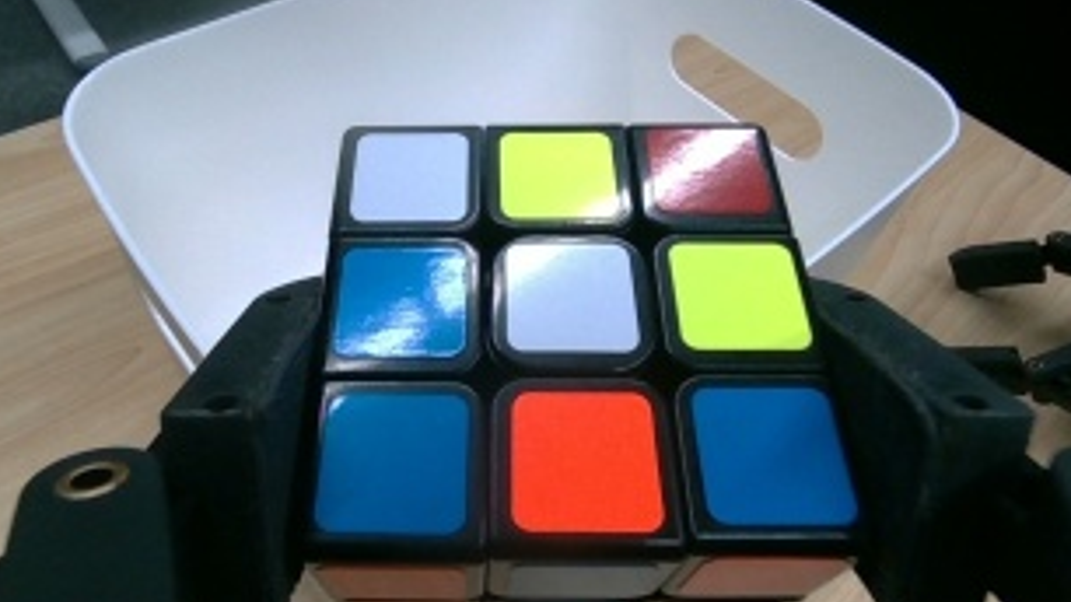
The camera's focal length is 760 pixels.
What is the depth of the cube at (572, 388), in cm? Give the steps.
True size ≈ 4.9 cm
Edge pixels: (313, 388), (824, 388)
Apparent size = 824 - 313 = 511 px
Distance = focal length × true size / apparent size = 760 × 4.9 / 511 = 7.3 cm
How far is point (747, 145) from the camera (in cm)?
9.2
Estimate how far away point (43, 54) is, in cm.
146.6
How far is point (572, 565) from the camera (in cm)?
6.5
